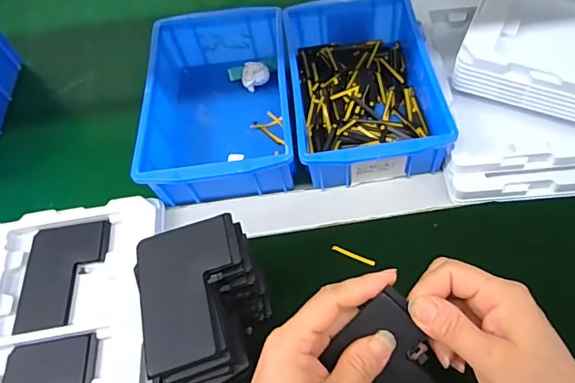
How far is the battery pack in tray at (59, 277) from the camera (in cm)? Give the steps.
Edge pixels: (108, 221), (13, 334)
Real size ~ 12.4 cm
Apparent size = sqrt((108 - 13)**2 + (334 - 221)**2) = 148 px
Focal length ~ 450 px
Depth = focal length * real size / apparent size = 450 * 12.4 / 148 = 37.7 cm
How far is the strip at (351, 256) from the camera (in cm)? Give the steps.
Edge pixels: (331, 247), (375, 265)
Real size ~ 4.0 cm
Apparent size = sqrt((375 - 331)**2 + (265 - 247)**2) = 48 px
Depth = focal length * real size / apparent size = 450 * 4.0 / 48 = 37.5 cm
